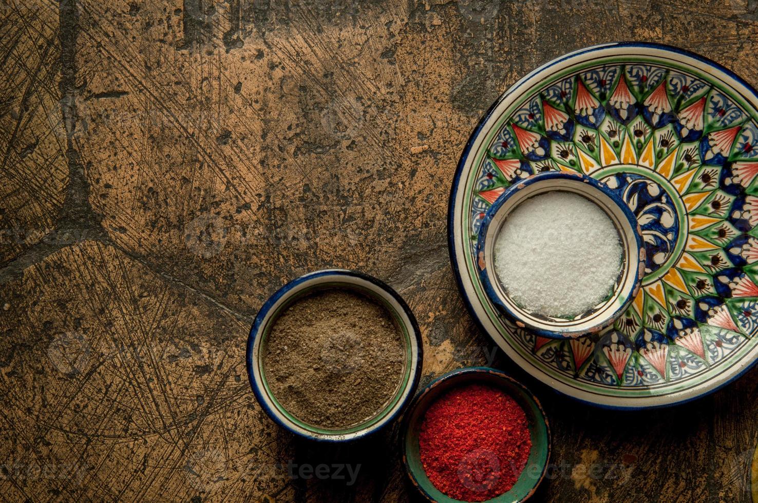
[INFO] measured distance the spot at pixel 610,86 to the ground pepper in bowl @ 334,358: 0.24 metres
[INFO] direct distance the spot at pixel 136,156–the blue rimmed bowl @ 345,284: 0.18 metres
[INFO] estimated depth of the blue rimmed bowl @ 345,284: 0.45 metres
